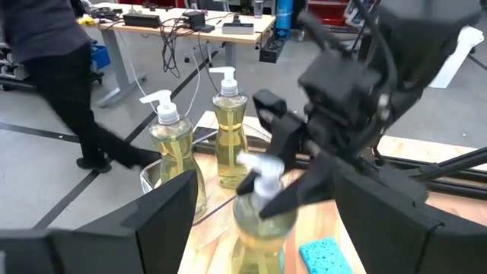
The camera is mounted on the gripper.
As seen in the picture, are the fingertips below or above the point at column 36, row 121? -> below
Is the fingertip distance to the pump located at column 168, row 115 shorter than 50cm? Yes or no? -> yes
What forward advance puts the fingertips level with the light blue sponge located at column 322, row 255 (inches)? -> 8.3in
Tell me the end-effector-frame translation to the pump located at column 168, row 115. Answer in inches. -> left by 4.6in, down by 1.2in, forward by 9.2in
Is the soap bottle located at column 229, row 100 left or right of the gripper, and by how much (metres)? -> left by 0.038m
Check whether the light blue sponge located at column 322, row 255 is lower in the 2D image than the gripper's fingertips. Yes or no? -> yes
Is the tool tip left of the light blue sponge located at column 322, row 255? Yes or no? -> yes
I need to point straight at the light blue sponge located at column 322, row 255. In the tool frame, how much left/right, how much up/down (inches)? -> right by 4.4in, down by 10.1in
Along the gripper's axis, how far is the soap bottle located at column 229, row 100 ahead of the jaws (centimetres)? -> 31.3cm
